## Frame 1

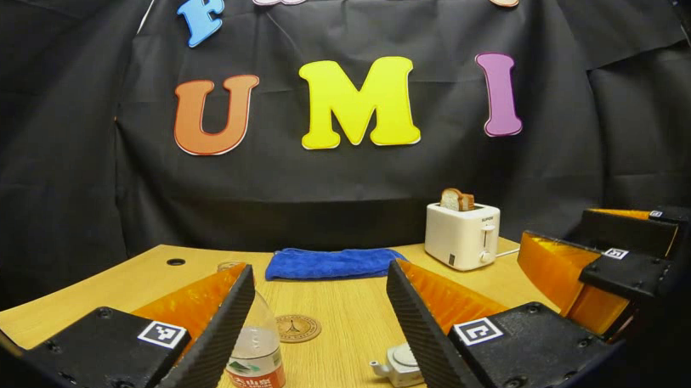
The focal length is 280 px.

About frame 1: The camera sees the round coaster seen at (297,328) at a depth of 0.373 m.
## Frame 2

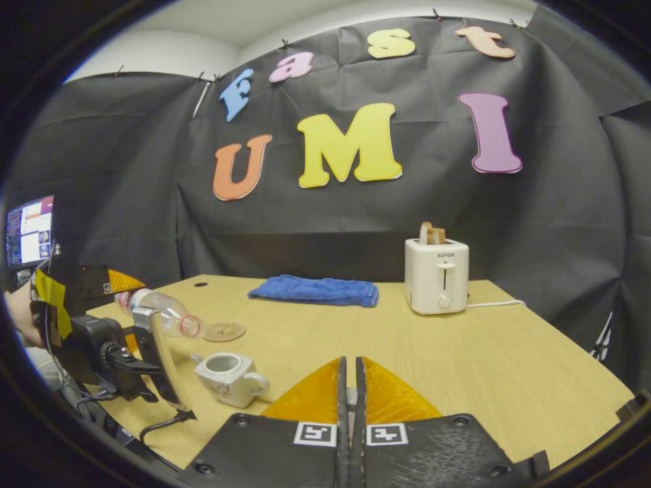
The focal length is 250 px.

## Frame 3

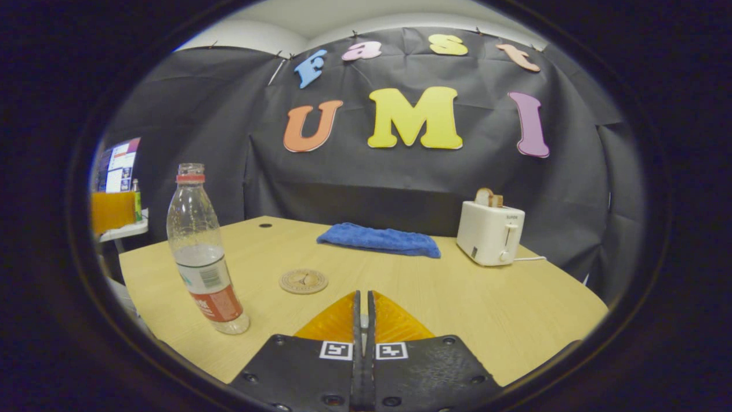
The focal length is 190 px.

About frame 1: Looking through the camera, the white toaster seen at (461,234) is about 0.532 m away.
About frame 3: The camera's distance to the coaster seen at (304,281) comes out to 0.300 m.
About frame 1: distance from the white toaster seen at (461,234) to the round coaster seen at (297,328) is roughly 0.376 m
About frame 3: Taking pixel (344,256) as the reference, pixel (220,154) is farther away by 0.311 m.
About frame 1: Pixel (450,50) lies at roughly 0.689 m from the camera.
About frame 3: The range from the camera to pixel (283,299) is 0.239 m.
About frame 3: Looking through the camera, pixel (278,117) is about 0.864 m away.
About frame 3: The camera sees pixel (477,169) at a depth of 0.541 m.
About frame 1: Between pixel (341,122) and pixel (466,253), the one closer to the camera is pixel (466,253).
